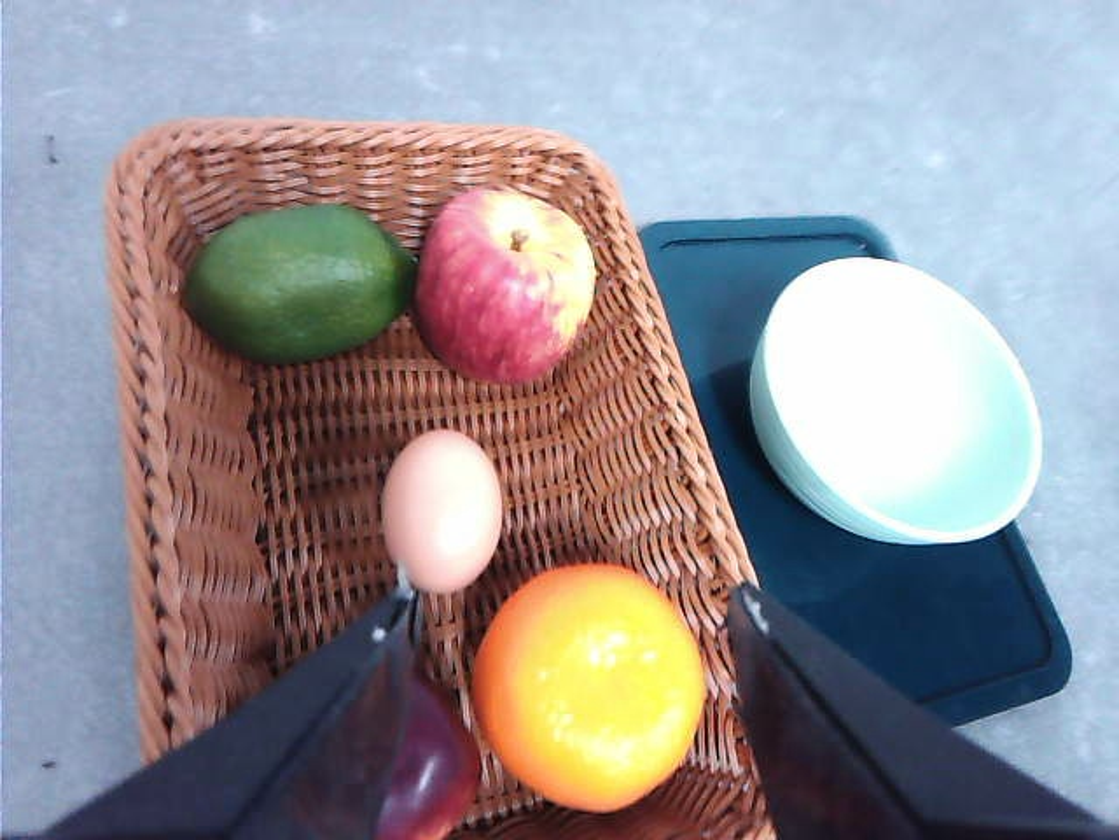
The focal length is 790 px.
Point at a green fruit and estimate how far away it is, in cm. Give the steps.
Pixel: (292, 284)
Edge pixels: (299, 207), (299, 361)
Size in the image = 361 - 207 = 154 px
Real size: about 5.7 cm
Distance = focal length * real size / size in the image = 790 * 5.7 / 154 = 29.2 cm
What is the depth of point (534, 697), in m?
0.249
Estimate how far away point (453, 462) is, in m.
0.290
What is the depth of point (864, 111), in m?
0.530
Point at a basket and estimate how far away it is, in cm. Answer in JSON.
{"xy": [254, 462], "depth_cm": 30.6}
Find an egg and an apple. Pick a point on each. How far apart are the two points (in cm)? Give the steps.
Egg: at (441, 499), depth: about 28.1 cm
Apple: at (507, 263), depth: about 29.5 cm
Difference across the image: about 8.9 cm
Depth difference = 29.5 - 28.1 = 1.4 cm
Distance = sqrt(difference across the image^2 + depth difference^2) = sqrt(8.9^2 + 1.4^2) = 9.0 cm
